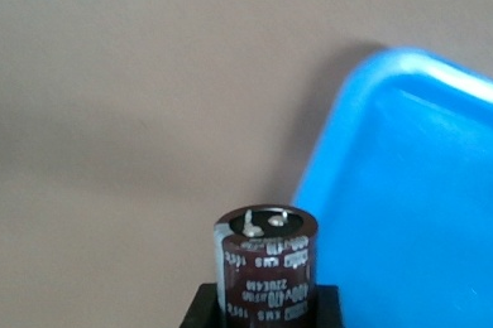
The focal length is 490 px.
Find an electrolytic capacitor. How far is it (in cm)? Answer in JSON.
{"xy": [267, 298], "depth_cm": 13.6}
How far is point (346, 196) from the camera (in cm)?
29.6
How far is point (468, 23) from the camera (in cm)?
28.3
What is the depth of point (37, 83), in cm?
26.9
